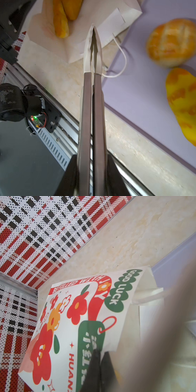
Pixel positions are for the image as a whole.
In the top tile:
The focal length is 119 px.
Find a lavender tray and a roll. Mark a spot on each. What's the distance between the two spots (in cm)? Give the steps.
Lavender tray: at (137, 82), depth ≈ 26.0 cm
Roll: at (173, 43), depth ≈ 19.1 cm
Offset in the image plane ≈ 6.2 cm
Depth offset = 26.0 − 19.1 = 6.9 cm
Distance = √(offset in the image plane² + depth offset²) = √(6.2² + 6.9²) = 9.3 cm
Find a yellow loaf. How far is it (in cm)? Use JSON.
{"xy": [192, 108], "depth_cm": 18.2}
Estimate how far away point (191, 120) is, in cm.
18.3
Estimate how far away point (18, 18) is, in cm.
19.4
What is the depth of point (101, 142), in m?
0.077
